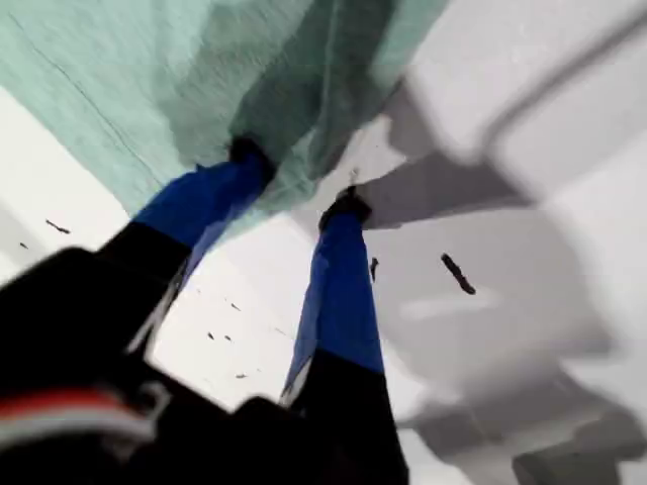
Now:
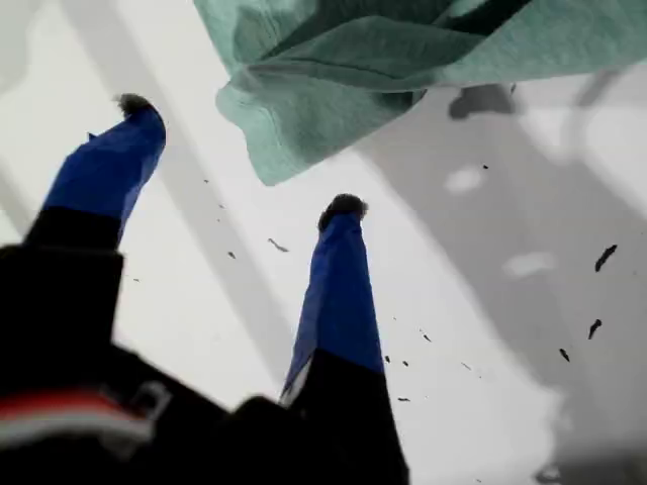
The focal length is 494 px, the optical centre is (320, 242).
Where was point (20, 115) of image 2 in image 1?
out of view
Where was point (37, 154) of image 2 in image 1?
out of view
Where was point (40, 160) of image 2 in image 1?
out of view
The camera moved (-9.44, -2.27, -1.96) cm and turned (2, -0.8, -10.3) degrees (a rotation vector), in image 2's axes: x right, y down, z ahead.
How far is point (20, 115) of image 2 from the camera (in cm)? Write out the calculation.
Match in image 1: out of view, so can't triangulate
Depth by eye ≈ 25.8 cm
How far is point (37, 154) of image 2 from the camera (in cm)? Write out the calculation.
Match in image 1: out of view, so can't triangulate
Depth by eye ≈ 27.1 cm
